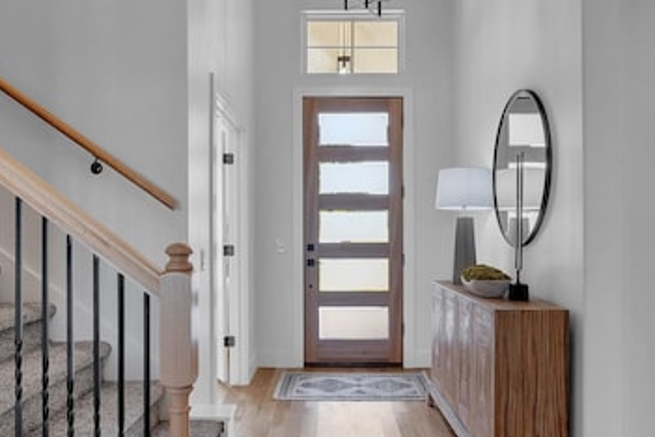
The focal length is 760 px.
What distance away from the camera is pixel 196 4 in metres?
3.91

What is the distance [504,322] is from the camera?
3140mm

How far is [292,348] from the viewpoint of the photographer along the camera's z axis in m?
6.26

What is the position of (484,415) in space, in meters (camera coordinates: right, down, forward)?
(0.68, 0.86, 3.27)

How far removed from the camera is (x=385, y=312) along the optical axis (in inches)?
247

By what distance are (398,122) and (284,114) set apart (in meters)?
0.95

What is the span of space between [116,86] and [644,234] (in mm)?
2567

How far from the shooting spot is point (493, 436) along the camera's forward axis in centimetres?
312

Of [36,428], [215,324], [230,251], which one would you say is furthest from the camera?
[230,251]

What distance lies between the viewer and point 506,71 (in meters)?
4.37

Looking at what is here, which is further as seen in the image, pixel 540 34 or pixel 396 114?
pixel 396 114

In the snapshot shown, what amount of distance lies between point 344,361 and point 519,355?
10.8ft

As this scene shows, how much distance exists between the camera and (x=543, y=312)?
3131 millimetres

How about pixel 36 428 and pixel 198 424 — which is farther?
pixel 198 424

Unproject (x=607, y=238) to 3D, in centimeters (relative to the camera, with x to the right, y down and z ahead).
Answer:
(114, 8, 303)

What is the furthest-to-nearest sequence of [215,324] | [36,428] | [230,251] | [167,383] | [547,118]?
[230,251], [215,324], [547,118], [36,428], [167,383]

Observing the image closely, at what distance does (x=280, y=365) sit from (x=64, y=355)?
301cm

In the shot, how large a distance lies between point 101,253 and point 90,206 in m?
1.88

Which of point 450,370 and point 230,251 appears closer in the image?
point 450,370

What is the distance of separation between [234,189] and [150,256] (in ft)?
6.20

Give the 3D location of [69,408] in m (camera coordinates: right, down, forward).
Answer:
(-0.64, 0.47, 1.90)

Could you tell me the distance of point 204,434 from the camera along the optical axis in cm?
351

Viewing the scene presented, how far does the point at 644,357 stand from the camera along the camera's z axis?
10.3 ft
